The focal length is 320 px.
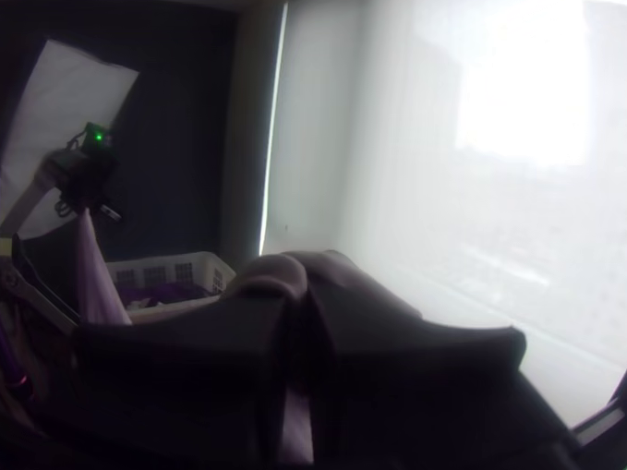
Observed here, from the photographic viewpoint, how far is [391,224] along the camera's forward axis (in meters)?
0.92

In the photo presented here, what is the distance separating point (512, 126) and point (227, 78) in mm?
1646

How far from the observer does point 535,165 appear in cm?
56.5

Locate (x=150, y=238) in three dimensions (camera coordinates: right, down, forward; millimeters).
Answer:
(-981, 42, 1736)

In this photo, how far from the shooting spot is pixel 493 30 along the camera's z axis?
56.4cm

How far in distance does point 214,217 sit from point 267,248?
0.64m

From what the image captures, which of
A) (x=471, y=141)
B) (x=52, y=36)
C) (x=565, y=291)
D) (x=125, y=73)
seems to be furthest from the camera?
(x=52, y=36)

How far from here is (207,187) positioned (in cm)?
187.4

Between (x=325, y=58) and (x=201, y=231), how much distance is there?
1331 mm

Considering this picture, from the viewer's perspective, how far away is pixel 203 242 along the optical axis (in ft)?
6.47

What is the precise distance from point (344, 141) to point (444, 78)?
41.3 centimetres

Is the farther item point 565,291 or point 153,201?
point 153,201

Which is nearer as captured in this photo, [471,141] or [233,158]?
[471,141]

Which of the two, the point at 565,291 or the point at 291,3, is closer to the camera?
the point at 565,291

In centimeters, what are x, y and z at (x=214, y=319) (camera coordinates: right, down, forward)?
(-1.8, 1.6, 5.5)

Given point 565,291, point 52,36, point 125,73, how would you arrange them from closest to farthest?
point 565,291 → point 125,73 → point 52,36

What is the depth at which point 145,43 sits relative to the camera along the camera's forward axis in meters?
1.35

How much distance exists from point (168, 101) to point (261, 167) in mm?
722

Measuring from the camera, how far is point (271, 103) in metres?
1.37

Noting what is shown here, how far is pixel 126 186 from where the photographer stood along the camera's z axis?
156.7 cm

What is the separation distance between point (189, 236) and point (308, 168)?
1.06 metres

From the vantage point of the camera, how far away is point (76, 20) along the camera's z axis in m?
1.07

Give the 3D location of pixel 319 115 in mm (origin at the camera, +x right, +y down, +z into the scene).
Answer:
(26, -439, 1117)
